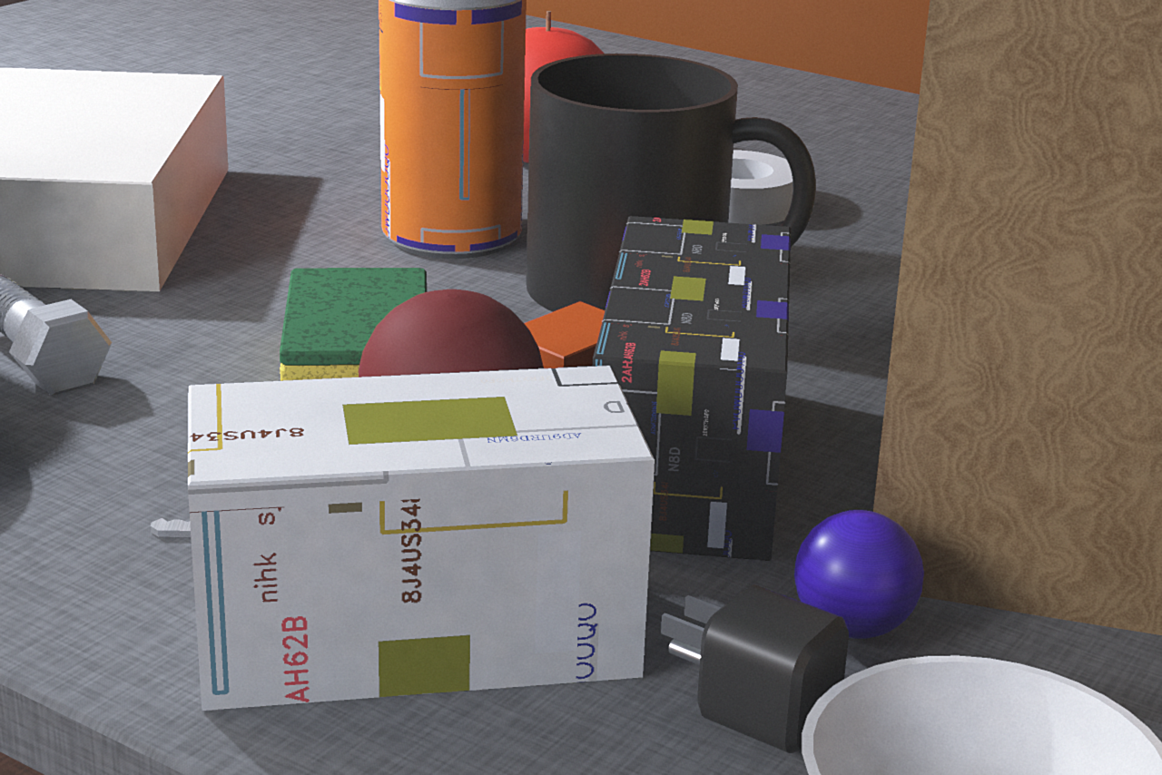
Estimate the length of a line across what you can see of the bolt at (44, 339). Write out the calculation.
Physical size ≈ 3.1 cm
Opposite edges: (30, 378), (58, 302)
Apparent size = √((58 - 30)² + (378 - 302)²) = 81 px
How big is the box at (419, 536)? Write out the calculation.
Physical size ≈ 13.0 cm
Opposite edges: (191, 548), (650, 525)
Apparent size = √((650 - 191)² + (548 - 525)²) = 460 px
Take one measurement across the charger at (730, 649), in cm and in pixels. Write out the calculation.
Physical size ≈ 5.3 cm
Opposite edges: (661, 621), (828, 690)
Apparent size = √((828 - 661)² + (690 - 621)²) = 181 px
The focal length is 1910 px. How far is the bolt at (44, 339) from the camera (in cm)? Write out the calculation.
Depth = focal length · physical size / apparent size = 1910 · 3.1 / 81 = 73.1 cm
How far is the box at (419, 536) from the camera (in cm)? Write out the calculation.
Depth = focal length · physical size / apparent size = 1910 · 13.0 / 460 = 54.0 cm
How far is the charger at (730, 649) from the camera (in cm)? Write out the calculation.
Depth = focal length · physical size / apparent size = 1910 · 5.3 / 181 = 55.9 cm
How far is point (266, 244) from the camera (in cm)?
89.0
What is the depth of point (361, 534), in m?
0.54
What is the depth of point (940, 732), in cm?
54.0
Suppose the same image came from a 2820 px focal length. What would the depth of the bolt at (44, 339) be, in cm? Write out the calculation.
Depth = focal length · physical size / apparent size = 2820 · 3.1 / 81 = 107.9 cm
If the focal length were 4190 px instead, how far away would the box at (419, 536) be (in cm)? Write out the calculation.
Depth = focal length · physical size / apparent size = 4190 · 13.0 / 460 = 118.4 cm
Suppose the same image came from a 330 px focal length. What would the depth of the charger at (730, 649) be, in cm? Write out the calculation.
Depth = focal length · physical size / apparent size = 330 · 5.3 / 181 = 9.7 cm
